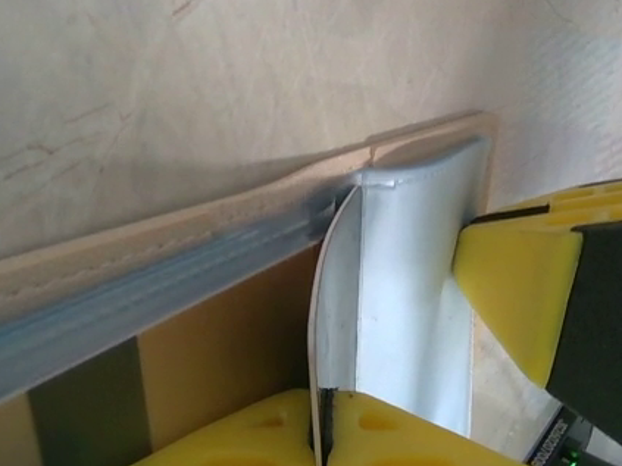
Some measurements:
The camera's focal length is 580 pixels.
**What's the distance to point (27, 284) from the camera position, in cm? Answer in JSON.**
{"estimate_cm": 6.6}

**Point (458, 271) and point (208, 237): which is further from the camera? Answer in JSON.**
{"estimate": "point (458, 271)"}

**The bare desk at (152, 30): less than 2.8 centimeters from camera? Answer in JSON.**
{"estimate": false}

